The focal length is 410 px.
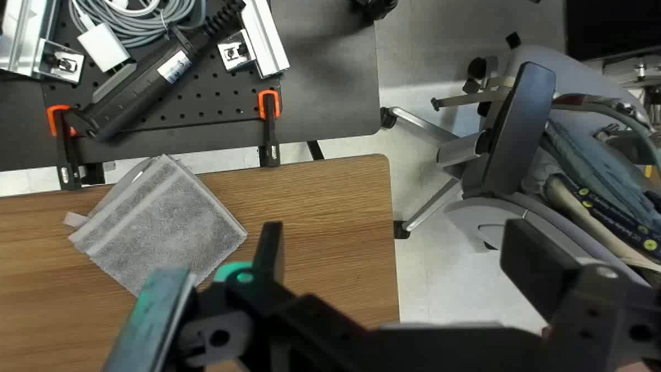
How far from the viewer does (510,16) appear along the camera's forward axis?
1.549 meters

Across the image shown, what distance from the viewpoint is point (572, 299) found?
0.316 feet

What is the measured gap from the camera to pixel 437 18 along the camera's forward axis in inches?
58.28

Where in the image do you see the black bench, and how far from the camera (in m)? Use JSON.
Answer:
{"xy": [331, 101], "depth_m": 0.634}

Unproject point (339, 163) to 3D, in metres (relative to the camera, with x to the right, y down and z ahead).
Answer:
(0.014, -0.035, 0.652)

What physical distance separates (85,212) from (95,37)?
23.1 cm

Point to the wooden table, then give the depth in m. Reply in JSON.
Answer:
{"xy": [327, 212], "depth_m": 0.653}

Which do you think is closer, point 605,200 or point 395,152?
point 605,200

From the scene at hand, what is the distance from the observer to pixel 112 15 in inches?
20.77

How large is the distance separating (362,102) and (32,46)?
0.441m

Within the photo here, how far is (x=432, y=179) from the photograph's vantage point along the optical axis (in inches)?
62.60

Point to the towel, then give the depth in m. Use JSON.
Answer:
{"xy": [162, 229], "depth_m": 0.558}

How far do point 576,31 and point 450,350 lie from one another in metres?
1.829

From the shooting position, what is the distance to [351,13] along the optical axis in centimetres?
62.4

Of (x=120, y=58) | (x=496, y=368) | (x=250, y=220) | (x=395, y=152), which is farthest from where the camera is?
(x=395, y=152)

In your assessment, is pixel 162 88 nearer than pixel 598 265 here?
No

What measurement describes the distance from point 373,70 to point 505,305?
1527 millimetres

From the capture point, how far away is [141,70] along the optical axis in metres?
0.530

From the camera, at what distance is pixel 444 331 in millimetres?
95

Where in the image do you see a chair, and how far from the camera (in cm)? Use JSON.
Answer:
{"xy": [512, 123], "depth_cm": 80.7}

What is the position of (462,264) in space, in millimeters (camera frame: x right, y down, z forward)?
(559, 333, 1719)
